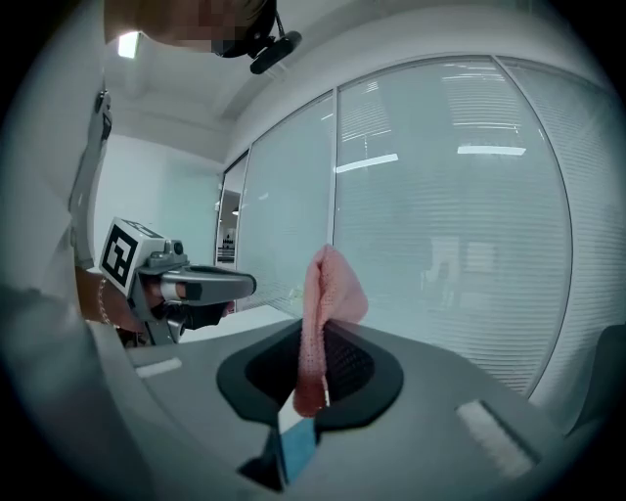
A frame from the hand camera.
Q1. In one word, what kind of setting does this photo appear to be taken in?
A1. Office

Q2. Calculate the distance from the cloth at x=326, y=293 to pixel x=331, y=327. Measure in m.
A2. 0.026 metres.

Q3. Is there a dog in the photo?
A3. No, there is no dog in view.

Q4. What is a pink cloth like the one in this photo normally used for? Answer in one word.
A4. Wiping

